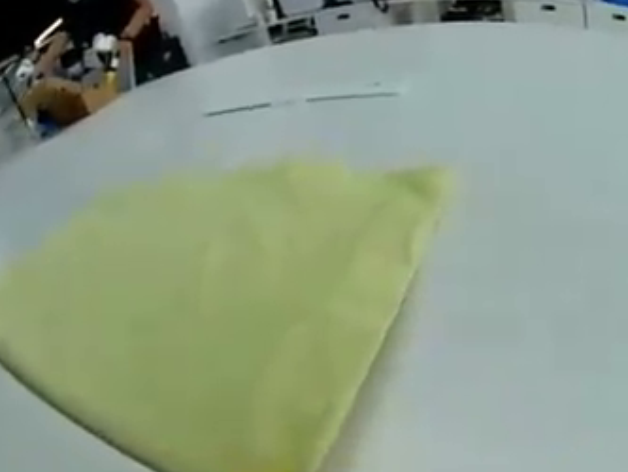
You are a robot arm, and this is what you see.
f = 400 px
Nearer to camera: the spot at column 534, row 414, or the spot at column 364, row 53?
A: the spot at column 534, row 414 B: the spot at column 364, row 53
A: the spot at column 534, row 414
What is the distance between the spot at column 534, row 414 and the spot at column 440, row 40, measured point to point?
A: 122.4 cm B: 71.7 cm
B: 71.7 cm
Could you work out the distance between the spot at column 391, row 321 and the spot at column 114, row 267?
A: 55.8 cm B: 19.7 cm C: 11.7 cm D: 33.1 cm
B: 19.7 cm
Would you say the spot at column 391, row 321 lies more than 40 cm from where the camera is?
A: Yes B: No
B: No
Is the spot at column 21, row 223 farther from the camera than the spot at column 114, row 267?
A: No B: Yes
B: Yes
